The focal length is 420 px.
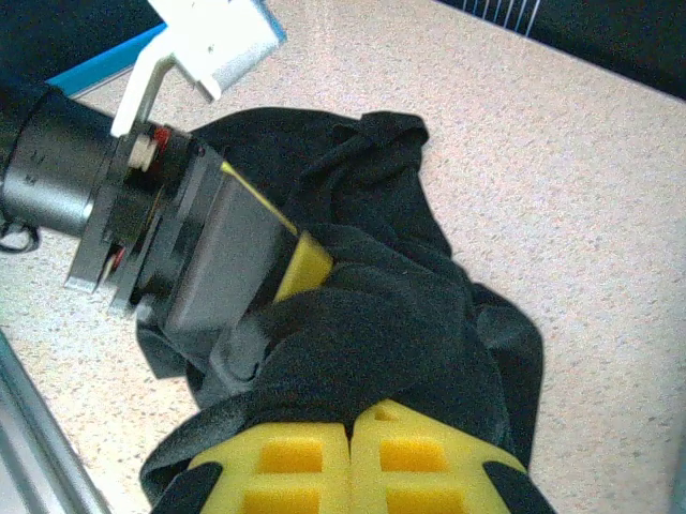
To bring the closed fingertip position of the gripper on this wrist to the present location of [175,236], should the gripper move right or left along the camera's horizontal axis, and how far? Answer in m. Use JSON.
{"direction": "left", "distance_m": 0.061}

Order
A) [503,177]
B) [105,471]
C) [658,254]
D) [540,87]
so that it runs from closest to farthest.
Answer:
[105,471] < [658,254] < [503,177] < [540,87]

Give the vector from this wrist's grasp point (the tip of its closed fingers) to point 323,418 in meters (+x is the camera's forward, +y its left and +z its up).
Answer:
(-0.014, 0.005, 0.005)

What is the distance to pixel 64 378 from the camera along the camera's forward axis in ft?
1.14

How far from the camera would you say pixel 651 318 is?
1.160 feet

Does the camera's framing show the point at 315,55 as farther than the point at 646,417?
Yes

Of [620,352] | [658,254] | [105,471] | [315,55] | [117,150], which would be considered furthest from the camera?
[315,55]

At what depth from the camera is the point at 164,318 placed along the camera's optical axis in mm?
152

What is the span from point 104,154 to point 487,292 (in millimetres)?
302

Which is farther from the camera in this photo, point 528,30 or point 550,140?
point 528,30

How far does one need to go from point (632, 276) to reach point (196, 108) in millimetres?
516

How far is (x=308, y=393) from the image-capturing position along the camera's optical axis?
8.4cm

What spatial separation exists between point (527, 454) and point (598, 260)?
7.67 inches

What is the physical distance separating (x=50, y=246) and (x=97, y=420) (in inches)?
7.76

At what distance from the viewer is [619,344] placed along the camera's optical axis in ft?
1.12

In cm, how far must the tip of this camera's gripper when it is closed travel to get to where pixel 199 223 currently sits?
9.0

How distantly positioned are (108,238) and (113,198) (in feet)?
0.05

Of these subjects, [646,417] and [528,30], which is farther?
[528,30]

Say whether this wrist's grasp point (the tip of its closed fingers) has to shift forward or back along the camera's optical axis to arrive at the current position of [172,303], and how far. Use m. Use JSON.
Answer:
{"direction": "forward", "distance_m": 0.058}

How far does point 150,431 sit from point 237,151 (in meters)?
0.28

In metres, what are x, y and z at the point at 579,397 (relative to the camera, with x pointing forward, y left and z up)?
(0.322, -0.182, -0.106)

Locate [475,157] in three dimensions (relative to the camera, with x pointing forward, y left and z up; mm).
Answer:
(462, -144, 114)

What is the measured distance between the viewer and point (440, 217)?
1.377 ft

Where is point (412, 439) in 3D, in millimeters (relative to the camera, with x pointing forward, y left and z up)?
(71, -11, -30)

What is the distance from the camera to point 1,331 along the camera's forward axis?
373 millimetres

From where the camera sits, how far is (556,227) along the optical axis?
16.06 inches

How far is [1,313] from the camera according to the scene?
38.3 cm
